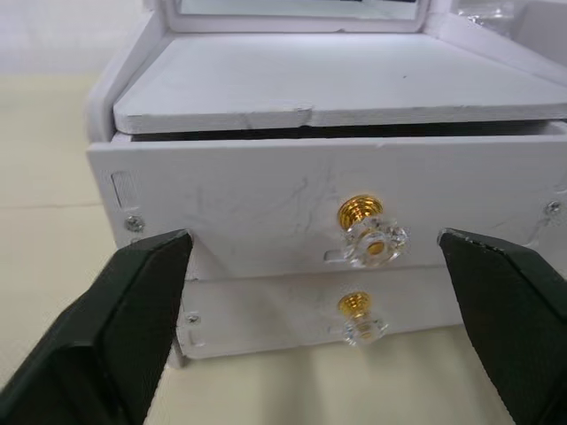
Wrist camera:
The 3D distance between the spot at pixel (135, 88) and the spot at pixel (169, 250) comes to 6.0 centimetres.
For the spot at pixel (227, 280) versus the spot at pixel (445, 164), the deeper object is the spot at pixel (227, 280).
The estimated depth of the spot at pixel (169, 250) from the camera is 8.2 centimetres.
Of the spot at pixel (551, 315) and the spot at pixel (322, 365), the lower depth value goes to the spot at pixel (551, 315).
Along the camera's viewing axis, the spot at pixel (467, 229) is 11.8 centimetres out.
